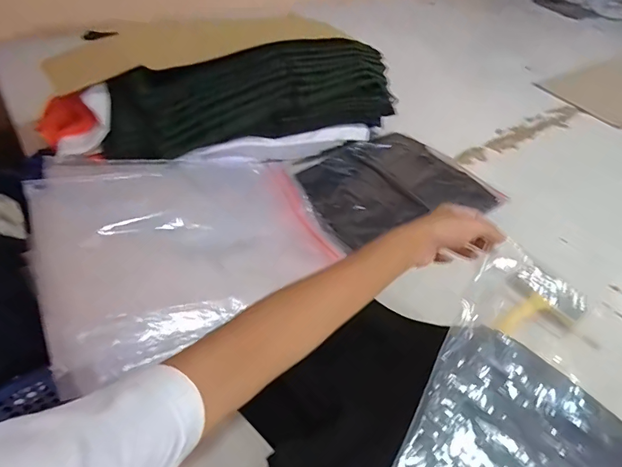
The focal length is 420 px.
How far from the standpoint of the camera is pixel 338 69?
2.690 feet

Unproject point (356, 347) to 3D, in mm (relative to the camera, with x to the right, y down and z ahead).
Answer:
(60, 152, 556)

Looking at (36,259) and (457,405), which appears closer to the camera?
(457,405)

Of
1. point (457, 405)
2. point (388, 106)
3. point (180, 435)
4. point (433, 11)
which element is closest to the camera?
point (180, 435)

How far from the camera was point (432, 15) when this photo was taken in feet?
7.073

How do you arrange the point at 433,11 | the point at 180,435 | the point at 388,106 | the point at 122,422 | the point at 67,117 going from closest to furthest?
the point at 122,422 < the point at 180,435 < the point at 67,117 < the point at 388,106 < the point at 433,11

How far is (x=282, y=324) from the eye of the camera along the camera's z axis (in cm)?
32.1

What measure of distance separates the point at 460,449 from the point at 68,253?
0.535 metres

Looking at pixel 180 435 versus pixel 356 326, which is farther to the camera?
pixel 356 326

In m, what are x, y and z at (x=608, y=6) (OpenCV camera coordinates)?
(1.392, -1.063, 1.961)

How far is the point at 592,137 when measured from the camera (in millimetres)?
1114

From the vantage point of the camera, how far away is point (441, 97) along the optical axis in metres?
1.235

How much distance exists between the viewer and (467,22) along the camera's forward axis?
218.5cm

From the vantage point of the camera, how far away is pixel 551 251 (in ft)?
2.514

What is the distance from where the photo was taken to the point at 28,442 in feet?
0.643

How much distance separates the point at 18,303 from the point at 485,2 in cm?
241.1

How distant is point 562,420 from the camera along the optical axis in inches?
16.67

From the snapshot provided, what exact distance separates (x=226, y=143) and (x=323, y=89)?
0.213 meters

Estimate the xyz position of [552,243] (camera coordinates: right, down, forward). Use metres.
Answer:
(0.449, 0.019, 0.781)

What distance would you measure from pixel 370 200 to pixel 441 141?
44.8 centimetres

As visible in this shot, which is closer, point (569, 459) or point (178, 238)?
point (569, 459)

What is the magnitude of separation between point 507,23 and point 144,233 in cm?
230.0

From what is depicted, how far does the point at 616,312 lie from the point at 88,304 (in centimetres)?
80.6
